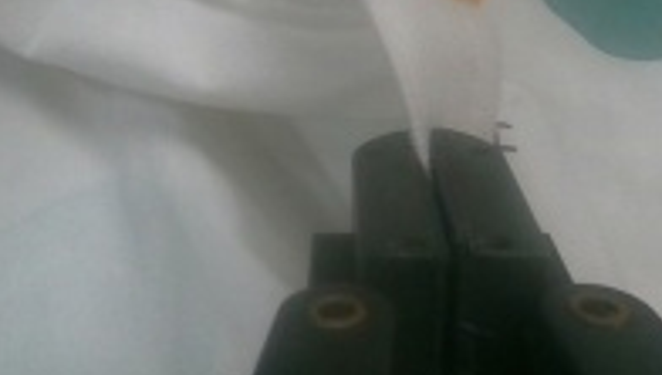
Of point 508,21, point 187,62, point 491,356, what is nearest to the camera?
point 491,356

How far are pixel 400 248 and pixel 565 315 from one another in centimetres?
2.0

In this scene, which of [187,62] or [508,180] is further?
[187,62]

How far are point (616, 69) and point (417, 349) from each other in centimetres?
17.1

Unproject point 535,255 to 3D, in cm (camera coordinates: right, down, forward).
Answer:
(2.2, 0.7, 7.9)

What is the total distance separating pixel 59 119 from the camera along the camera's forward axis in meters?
0.234

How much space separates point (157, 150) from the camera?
0.221 m

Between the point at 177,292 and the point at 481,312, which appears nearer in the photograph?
the point at 481,312

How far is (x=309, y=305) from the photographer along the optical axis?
0.073 m

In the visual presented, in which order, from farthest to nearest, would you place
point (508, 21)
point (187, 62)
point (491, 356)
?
point (508, 21)
point (187, 62)
point (491, 356)

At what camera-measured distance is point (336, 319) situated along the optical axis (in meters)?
0.074

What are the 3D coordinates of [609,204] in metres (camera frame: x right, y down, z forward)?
(0.079, 0.005, 0.206)

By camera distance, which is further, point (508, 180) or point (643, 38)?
point (643, 38)

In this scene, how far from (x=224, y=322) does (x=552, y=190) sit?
9.9 cm

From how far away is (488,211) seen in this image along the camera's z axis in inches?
3.43

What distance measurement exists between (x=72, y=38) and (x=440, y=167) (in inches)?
5.39

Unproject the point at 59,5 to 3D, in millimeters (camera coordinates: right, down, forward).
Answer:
(-74, -50, 199)

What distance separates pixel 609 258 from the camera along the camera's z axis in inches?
7.76

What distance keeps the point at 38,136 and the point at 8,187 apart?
18mm

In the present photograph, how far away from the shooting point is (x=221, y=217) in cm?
21.3

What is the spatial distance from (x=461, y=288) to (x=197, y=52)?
0.420ft

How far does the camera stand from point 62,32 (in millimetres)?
201

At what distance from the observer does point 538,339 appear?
0.072 m
